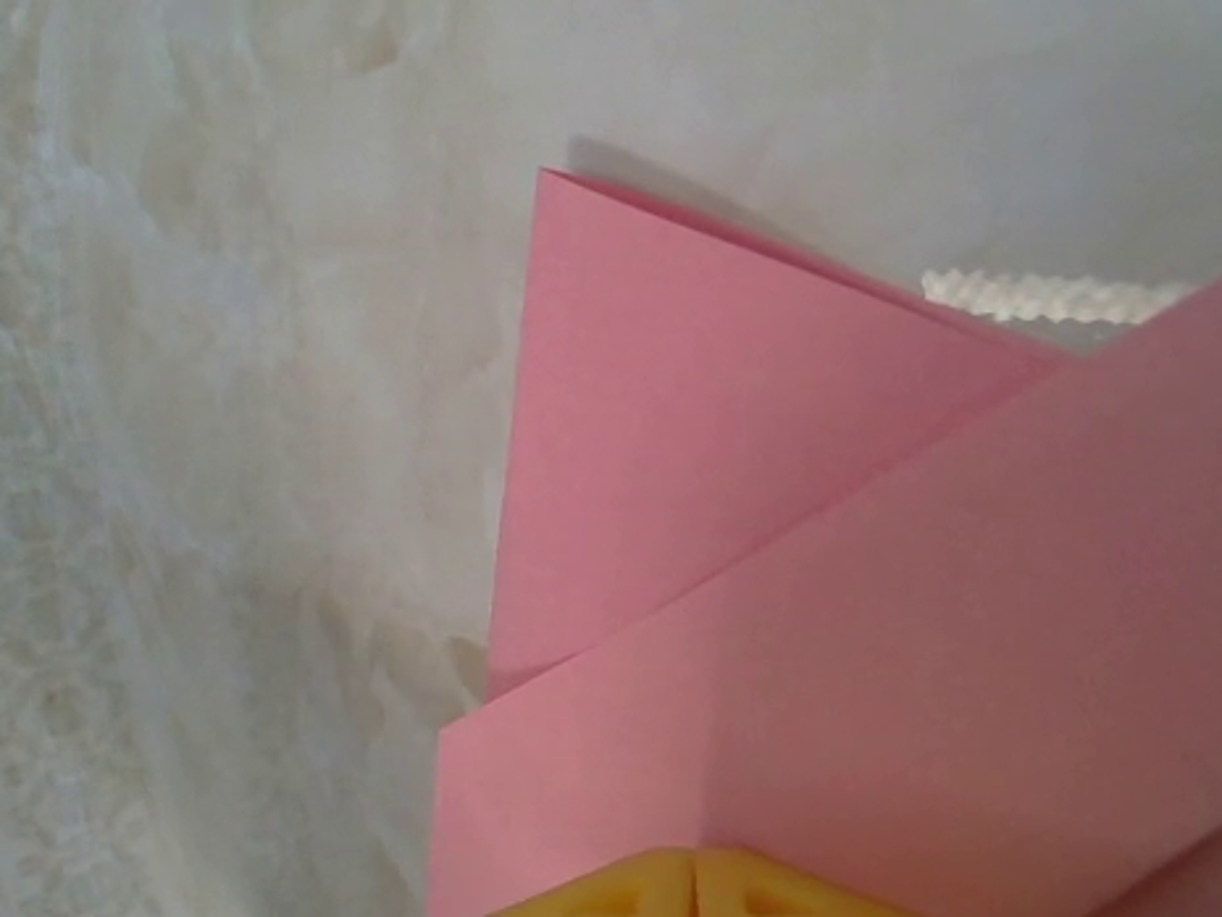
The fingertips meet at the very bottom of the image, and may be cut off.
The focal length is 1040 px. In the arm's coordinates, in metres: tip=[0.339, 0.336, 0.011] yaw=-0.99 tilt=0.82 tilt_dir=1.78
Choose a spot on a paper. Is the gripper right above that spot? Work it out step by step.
Paper: pixel (1013, 673)
Where the gripper would land: (718, 888)
Gap right in the picture ≈ 0.029 m
Gap up in the picture ≈ 0.028 m
Picture right, in the arm's axes = (cos(yaw), sin(yaw)) = (cos(-0.99), sin(-0.99)) = (0.549, -0.836)
Picture up, in the arm's axes = (-sin(yaw), cos(yaw)) = (0.836, 0.549)
Move = gap right × picture right + gap up × picture up = 0.029 × (0.549, -0.836) + 0.028 × (0.836, 0.549) = (0.039, -0.009) m
Goal = tip + move = (0.339, 0.336) + (0.039, -0.009) = (0.378, 0.327) m
Distance to move = √(0.039² + (-0.009)²) = 0.040 m
Lined up (within 0.02 m)? 0.040 ≥ 0.02, so no
